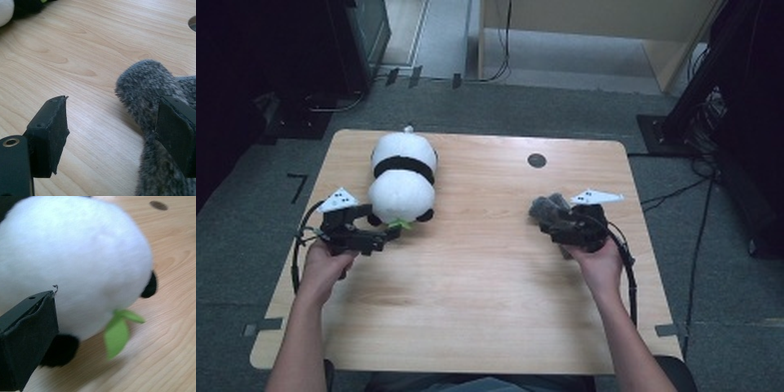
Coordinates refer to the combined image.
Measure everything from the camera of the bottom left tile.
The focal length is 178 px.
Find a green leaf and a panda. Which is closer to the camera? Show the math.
Green leaf: pixel (118, 331), depth ≈ 13.2 cm
Panda: pixel (71, 265), depth ≈ 10.9 cm
Compare the depths: 10.9 < 13.2
Answer: panda
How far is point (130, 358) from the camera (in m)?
0.180
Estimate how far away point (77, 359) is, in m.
0.168
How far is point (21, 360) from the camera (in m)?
0.064
